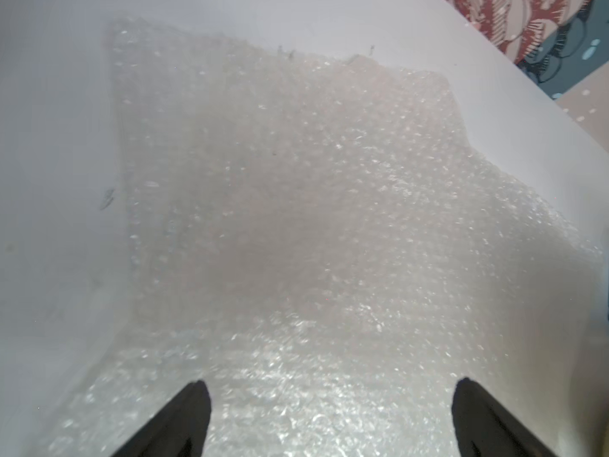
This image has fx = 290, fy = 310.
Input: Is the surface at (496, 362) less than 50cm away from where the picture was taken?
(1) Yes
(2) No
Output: 1
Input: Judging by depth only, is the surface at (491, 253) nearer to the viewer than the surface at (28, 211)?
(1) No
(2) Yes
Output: 1
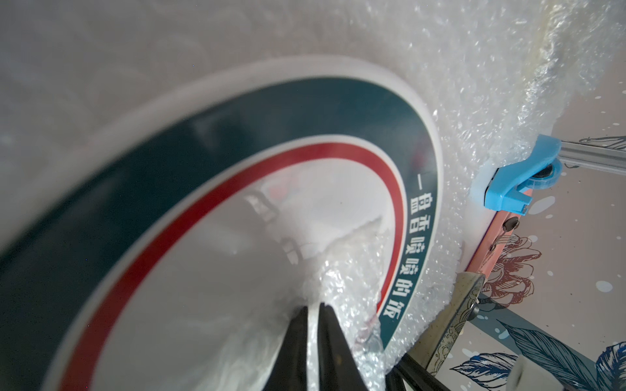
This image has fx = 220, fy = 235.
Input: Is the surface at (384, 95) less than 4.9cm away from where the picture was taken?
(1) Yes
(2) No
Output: 2
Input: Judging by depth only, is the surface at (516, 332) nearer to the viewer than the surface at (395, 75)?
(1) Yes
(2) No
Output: 2
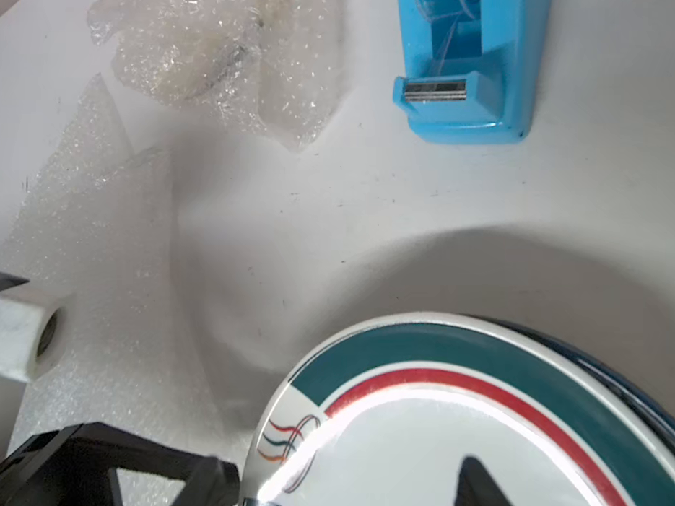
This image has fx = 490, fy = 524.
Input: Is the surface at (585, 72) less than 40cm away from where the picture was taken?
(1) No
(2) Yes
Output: 2
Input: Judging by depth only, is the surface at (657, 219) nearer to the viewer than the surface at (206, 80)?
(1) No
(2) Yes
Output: 2
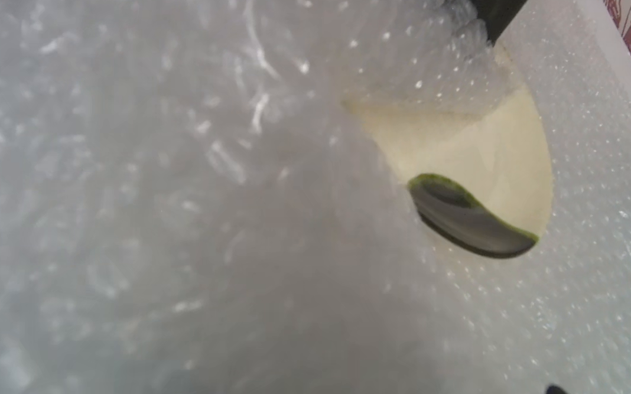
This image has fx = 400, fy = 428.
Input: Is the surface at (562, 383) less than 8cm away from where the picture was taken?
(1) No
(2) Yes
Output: 1
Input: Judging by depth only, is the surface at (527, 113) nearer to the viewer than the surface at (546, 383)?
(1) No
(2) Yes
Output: 1
